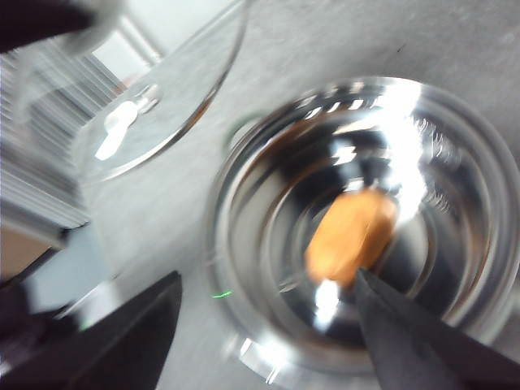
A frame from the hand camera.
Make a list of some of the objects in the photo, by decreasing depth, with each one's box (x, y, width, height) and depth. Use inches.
- orange block: [306, 188, 91, 99], 11.8 in
- metal bowl: [207, 78, 313, 310], 11.4 in

